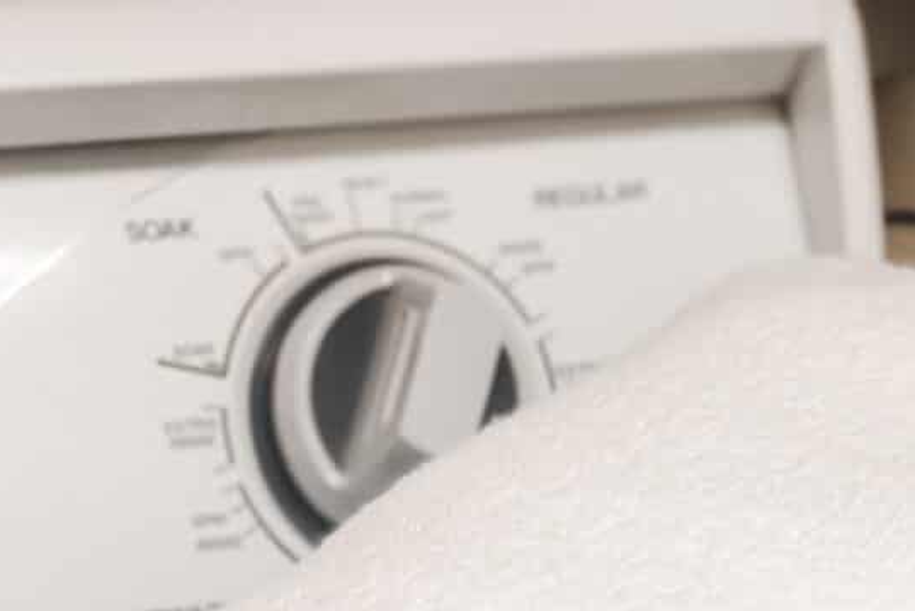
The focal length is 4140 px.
Q: Let's figure out how wide the control dial at (378, 382) is. In mm, please. Leave out the unit.
A: 64
Q: How far is the control dial at (378, 382) from where the picture was taken, in mm? Leave out the unit.
A: 910
